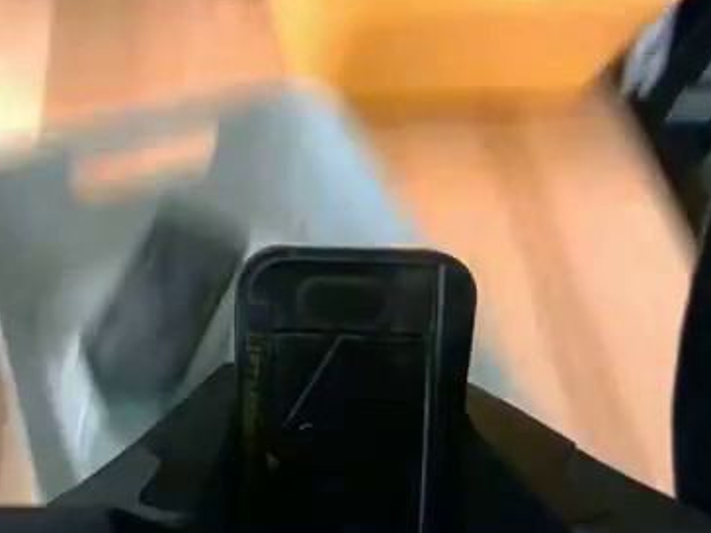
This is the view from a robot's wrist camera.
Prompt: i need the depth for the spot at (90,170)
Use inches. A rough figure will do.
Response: Maybe 9 in.

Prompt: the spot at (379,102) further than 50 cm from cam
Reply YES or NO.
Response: NO

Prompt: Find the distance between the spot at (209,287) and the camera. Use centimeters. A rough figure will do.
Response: Roughly 18 cm.

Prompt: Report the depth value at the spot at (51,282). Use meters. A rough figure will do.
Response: 0.25 m or so.

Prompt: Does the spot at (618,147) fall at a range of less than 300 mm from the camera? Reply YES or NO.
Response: NO

